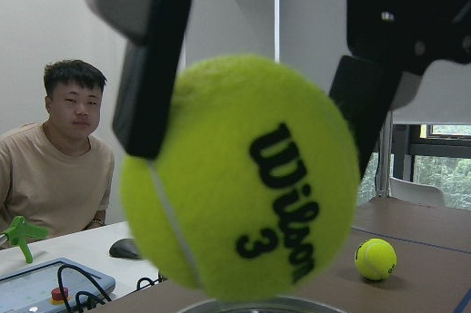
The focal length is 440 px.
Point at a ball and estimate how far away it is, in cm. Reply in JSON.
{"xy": [239, 210], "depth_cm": 15.9}
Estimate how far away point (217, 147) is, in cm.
15.5
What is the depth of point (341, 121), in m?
0.180
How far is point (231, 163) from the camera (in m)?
0.156
